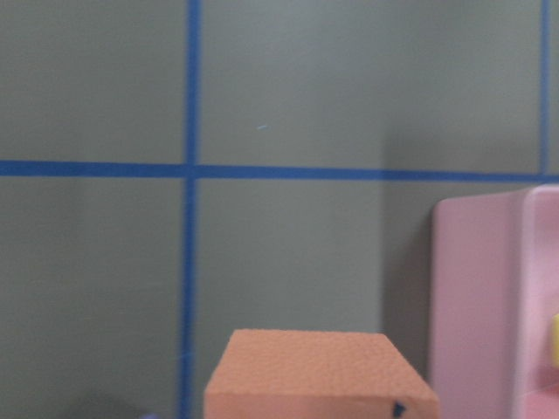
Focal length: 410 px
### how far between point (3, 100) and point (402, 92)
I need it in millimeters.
Approximately 309mm.

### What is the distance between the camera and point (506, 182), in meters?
0.422m.

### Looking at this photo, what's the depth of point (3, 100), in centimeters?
Roughly 25.2cm from the viewpoint.

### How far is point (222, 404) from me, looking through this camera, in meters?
0.082m, roughly.

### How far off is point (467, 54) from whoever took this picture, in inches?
I'd estimate 15.6in.

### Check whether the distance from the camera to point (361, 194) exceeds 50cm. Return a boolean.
False

